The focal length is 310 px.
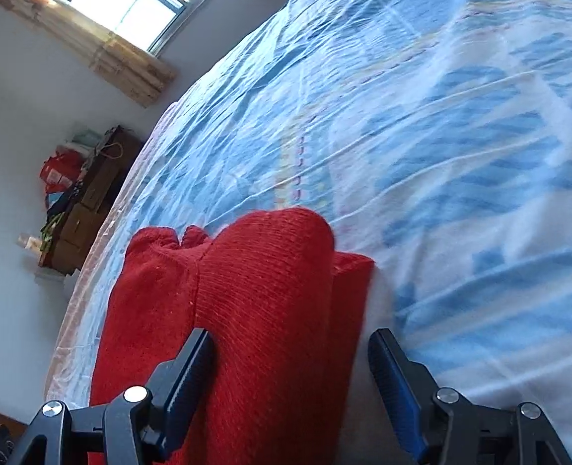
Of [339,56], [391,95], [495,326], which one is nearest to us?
[495,326]

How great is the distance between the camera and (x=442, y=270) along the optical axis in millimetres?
95

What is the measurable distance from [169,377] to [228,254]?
0.060m

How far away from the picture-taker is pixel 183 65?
5.762 ft

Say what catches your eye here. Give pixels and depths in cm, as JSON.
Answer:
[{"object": "brown cabinet", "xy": [88, 205], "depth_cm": 174.4}, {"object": "red knit garment", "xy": [247, 335], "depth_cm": 9.7}]

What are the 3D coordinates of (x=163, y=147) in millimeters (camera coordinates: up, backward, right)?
(211, -682, -297)

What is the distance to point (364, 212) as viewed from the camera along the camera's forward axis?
5.24 inches

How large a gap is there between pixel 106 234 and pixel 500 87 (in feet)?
2.642

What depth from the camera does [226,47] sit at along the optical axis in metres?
1.654

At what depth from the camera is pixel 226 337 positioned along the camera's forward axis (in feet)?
0.338

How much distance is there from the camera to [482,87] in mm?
116

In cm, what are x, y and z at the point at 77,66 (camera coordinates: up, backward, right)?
(130.6, -166.8, -158.6)

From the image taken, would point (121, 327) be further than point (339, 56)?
No

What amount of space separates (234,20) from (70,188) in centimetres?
151.6

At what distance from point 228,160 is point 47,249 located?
194.7 centimetres

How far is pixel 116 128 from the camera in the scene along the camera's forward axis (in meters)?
2.082

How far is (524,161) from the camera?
8.7 centimetres

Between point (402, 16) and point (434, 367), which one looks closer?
point (434, 367)
